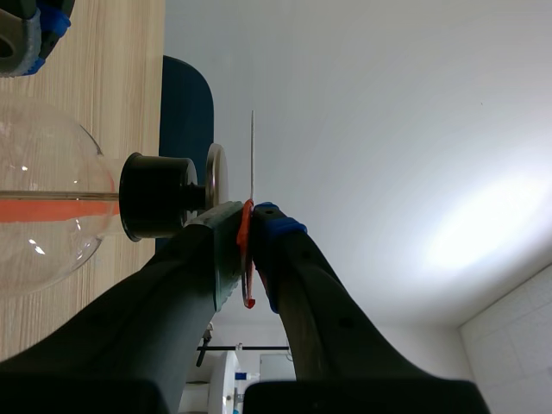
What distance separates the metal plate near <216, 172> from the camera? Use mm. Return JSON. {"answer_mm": 136}
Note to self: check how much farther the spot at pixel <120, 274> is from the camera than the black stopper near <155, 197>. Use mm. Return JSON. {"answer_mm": 270}
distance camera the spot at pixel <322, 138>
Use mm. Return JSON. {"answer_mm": 1143}
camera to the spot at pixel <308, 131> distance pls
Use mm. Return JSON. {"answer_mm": 1124}
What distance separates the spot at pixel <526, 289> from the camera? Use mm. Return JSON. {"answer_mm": 1923}
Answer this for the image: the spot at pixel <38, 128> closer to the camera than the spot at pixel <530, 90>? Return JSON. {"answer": true}
